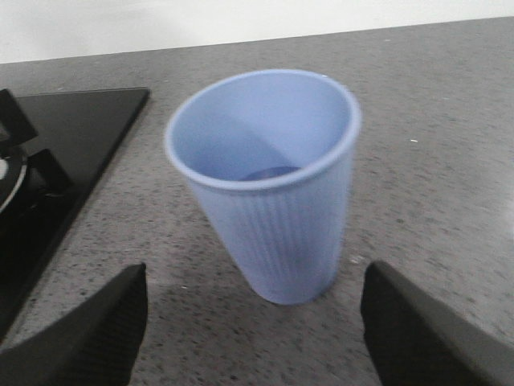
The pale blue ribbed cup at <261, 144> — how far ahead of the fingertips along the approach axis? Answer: Approximately 112 millimeters
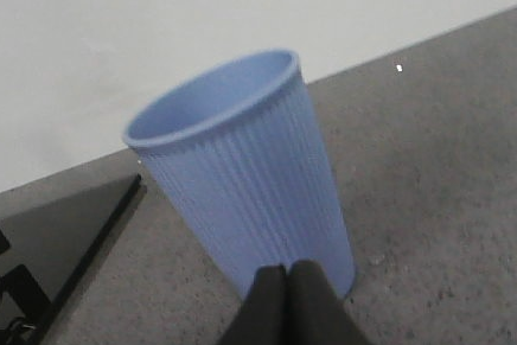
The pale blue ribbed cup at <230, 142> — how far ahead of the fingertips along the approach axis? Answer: Approximately 106 millimeters
